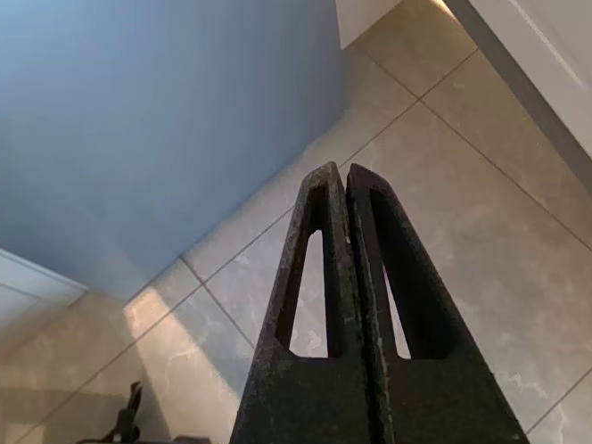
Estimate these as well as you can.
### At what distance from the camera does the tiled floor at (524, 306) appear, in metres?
1.135 metres

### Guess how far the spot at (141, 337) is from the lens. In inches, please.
47.8 inches

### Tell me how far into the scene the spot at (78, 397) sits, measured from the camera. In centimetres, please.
120.3 centimetres

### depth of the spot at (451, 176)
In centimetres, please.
123.3 centimetres

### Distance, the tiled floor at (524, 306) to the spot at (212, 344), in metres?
0.622 metres

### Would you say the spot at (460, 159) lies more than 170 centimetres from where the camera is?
no

